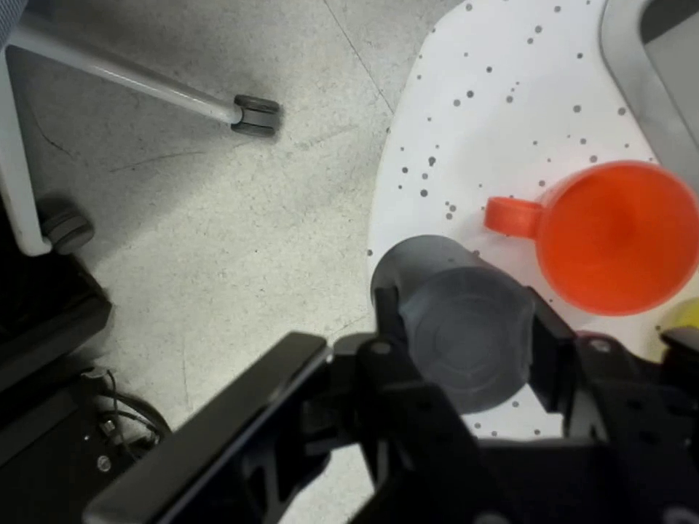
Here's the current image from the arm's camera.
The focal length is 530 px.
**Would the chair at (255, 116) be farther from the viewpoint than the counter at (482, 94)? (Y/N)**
Y.

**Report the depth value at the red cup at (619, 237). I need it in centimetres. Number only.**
20.7

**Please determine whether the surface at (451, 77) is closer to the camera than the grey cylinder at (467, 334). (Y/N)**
N.

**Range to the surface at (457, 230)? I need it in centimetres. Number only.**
24.0

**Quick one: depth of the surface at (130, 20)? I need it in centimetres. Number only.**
80.8

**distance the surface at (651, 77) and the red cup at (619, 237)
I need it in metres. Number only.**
0.065

